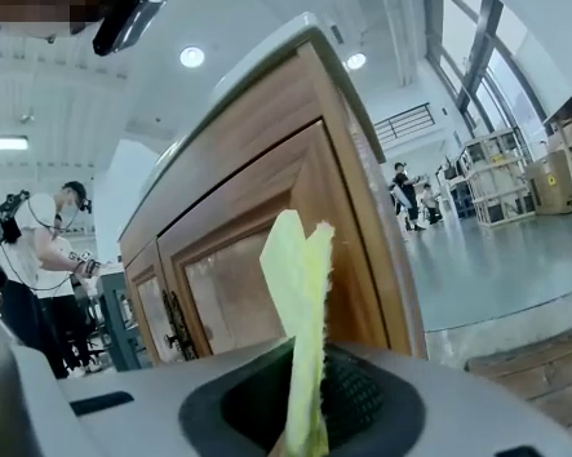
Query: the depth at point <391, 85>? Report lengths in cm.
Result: 474.6cm
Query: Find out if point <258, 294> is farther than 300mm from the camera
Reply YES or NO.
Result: NO
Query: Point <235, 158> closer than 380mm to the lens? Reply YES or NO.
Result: YES
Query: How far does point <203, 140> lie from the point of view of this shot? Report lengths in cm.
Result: 19.0cm
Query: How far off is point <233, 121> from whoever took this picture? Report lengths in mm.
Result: 163mm
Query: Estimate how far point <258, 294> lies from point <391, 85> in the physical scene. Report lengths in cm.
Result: 717.6cm
